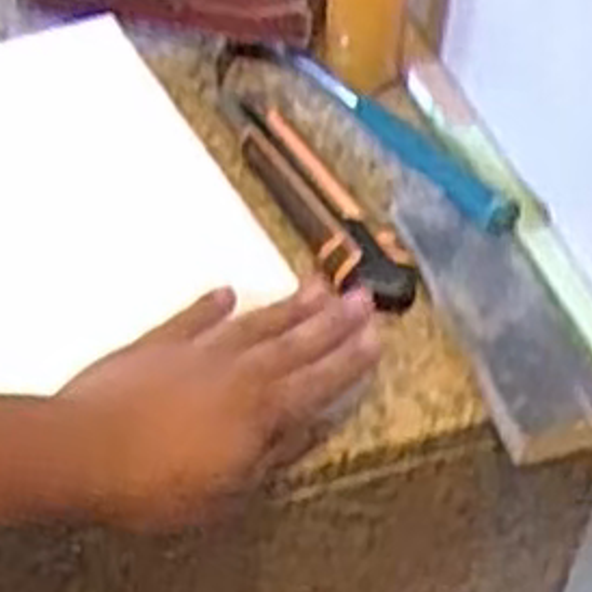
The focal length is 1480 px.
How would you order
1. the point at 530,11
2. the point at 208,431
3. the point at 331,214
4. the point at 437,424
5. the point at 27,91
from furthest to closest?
the point at 530,11, the point at 27,91, the point at 331,214, the point at 437,424, the point at 208,431

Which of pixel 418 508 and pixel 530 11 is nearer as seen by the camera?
pixel 418 508

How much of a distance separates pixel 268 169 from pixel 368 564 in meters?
0.23

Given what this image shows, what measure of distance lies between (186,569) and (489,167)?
0.29 m

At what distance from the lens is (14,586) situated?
0.71m

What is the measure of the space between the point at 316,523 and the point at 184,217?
0.669ft

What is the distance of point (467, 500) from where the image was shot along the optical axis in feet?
2.67

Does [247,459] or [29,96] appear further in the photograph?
[29,96]

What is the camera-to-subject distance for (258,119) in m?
0.91

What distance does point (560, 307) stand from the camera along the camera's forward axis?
793 millimetres

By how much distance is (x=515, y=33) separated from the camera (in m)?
1.16

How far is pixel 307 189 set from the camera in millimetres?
861

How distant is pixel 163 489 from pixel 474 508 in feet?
0.80

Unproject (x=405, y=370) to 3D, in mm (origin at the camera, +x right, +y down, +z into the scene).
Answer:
(59, 40, 798)

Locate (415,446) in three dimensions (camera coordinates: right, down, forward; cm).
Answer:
(6.1, 7.7, 76.1)

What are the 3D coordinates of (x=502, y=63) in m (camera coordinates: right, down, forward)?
(0.168, -0.189, 1.191)

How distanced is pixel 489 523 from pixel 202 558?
174 millimetres

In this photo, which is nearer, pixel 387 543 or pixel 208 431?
pixel 208 431

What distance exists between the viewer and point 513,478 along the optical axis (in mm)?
816

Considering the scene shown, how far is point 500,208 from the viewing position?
32.90 inches

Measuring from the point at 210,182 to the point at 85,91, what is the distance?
13.6cm

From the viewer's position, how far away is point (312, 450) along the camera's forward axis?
0.74 m

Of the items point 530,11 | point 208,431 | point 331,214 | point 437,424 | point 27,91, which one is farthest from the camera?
point 530,11
